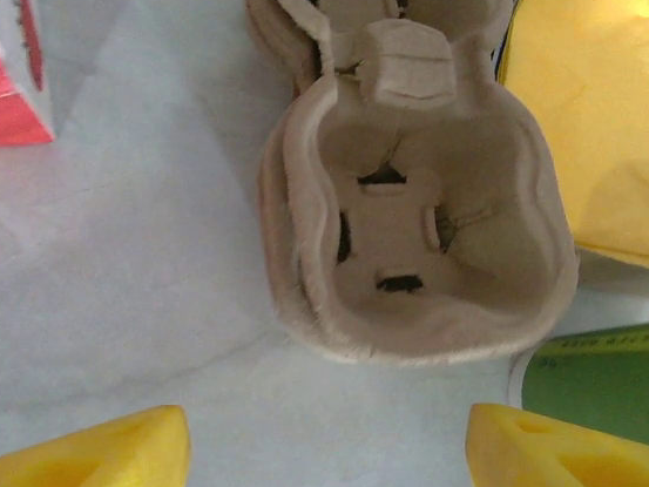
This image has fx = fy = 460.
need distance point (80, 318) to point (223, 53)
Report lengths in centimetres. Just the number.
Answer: 14.1
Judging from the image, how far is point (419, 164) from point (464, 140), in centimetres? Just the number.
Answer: 2.2
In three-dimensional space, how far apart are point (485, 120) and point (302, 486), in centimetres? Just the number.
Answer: 17.2
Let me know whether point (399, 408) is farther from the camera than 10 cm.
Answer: yep
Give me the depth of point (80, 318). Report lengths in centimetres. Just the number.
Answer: 18.8
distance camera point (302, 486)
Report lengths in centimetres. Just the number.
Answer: 20.0
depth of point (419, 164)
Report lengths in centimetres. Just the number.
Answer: 20.0
